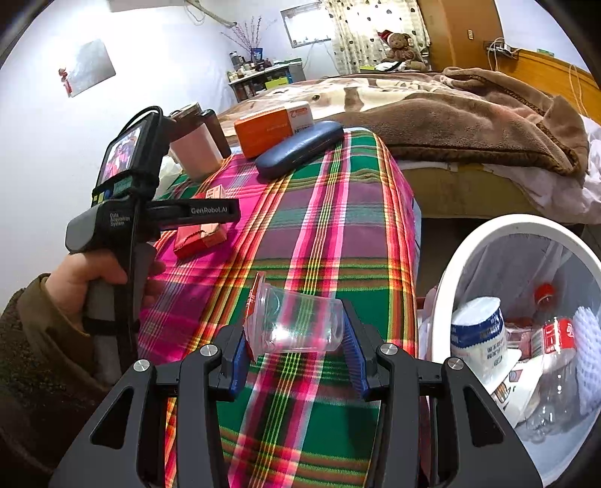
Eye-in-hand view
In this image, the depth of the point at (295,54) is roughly 1940 mm.
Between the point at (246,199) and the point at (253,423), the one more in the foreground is the point at (253,423).
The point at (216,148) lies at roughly 383 mm from the camera.
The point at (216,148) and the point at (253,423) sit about 417 mm from each other.
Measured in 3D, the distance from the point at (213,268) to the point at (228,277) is 26 mm.
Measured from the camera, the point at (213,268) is 210 mm away.
